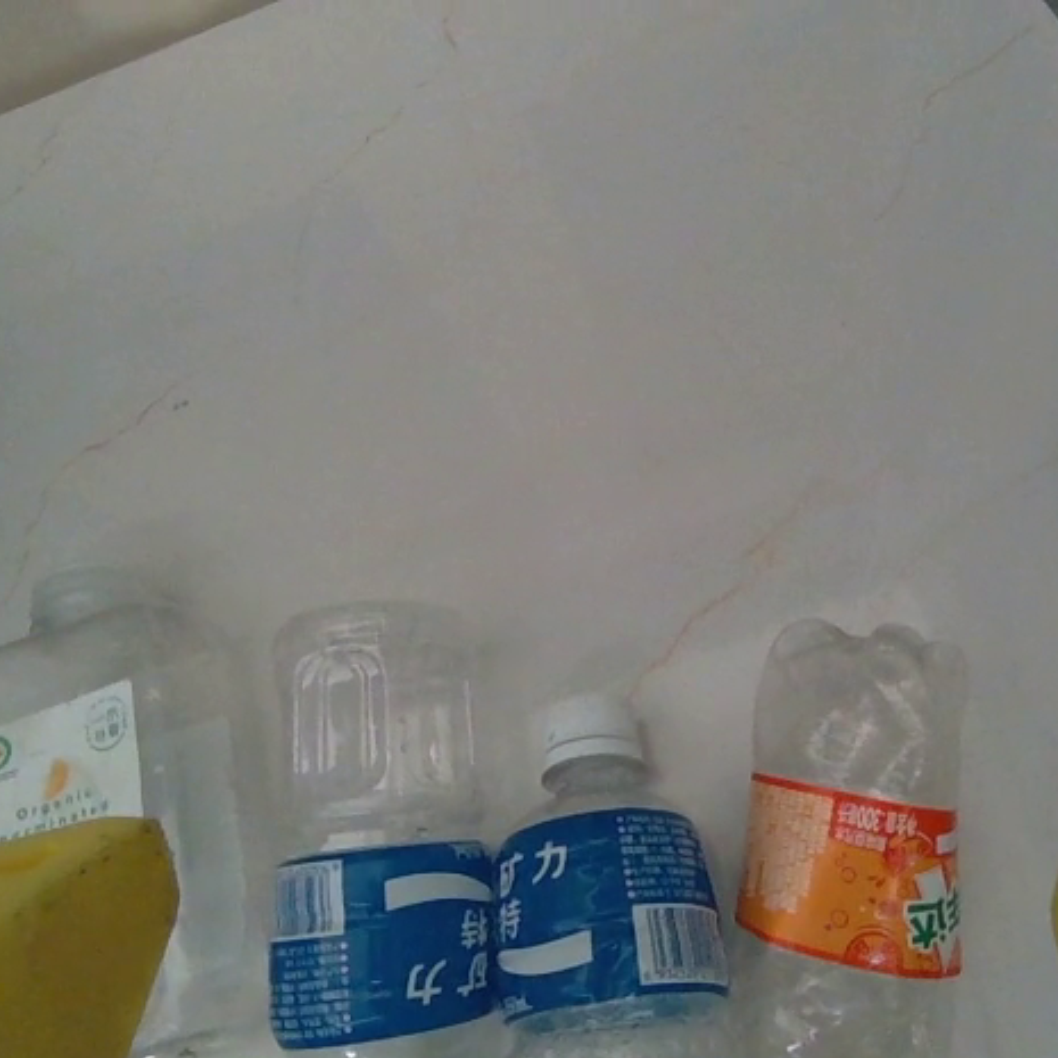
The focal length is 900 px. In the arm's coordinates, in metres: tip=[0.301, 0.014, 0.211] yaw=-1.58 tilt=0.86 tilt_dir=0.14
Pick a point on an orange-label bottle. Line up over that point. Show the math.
Orange-label bottle: pixel (849, 881)
Going straight down, the gripper lands at: (708, 889)
Error right in the image ~ 0.036 m
Error up in the image ~ 0.001 m
Image right, in the arm's axes = (cos(yaw), sin(yaw)) = (cos(-1.58), sin(-1.58)) = (-0.009, -1.000)
Image up, in the arm's axes = (-sin(yaw), cos(yaw)) = (1.000, -0.009)
Move = error right * image right + error up * image up = 0.036 * (-0.009, -1.000) + 0.001 * (1.000, -0.009) = (0.001, -0.036) m
New position = tip + move = (0.301, 0.014) + (0.001, -0.036) = (0.302, -0.022) m
Distance to move = sqrt(0.001**2 + (-0.036)**2) = 0.036 m
Lined up already (within 0.02 m)? 0.036 >= 0.02, so no
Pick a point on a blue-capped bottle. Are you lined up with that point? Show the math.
Blue-capped bottle: pixel (381, 938)
Going straight down, the gripper lands at: (708, 889)
Error right in the image ~ -0.083 m
Error up in the image ~ -0.013 m
Image right, in the arm's axes = (cos(yaw), sin(yaw)) = (cos(-1.58), sin(-1.58)) = (-0.009, -1.000)
Image up, in the arm's axes = (-sin(yaw), cos(yaw)) = (1.000, -0.009)
Move = error right * image right + error up * image up = -0.083 * (-0.009, -1.000) + (-0.013) * (1.000, -0.009) = (-0.012, 0.083) m
New position = tip + move = (0.301, 0.014) + (-0.012, 0.083) = (0.289, 0.097) m
Distance to move = sqrt((-0.012)**2 + 0.083**2) = 0.084 m
Lined up (within 0.02 m)? 0.084 >= 0.02, so no
